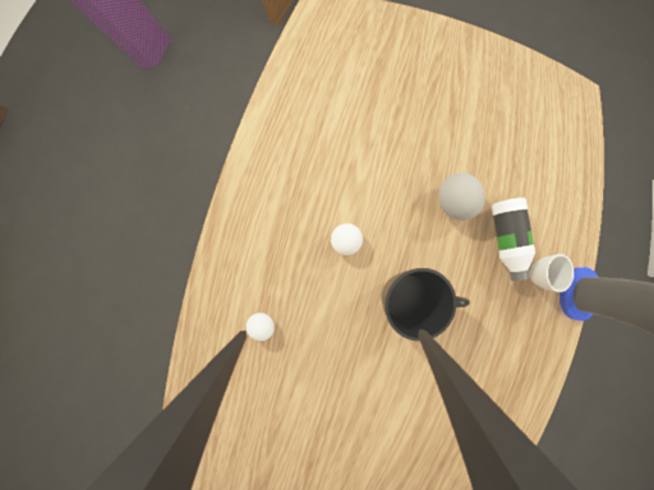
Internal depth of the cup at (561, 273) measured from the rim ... 6.1 cm
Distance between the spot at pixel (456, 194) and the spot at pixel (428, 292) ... 14.1 cm
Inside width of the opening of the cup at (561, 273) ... 4.9 cm
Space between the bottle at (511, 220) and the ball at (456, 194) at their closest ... 1.9 cm
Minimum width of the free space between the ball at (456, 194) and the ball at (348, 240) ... 11.8 cm
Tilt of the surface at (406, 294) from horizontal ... 0°
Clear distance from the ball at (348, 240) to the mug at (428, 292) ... 5.8 cm
